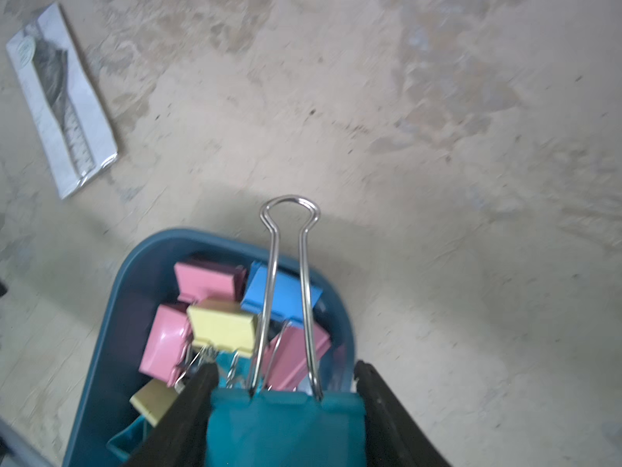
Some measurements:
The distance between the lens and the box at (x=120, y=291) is 17.0 cm.
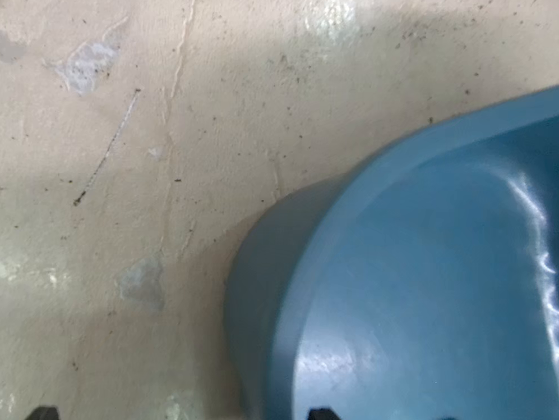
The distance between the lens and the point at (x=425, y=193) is 15.7 cm.
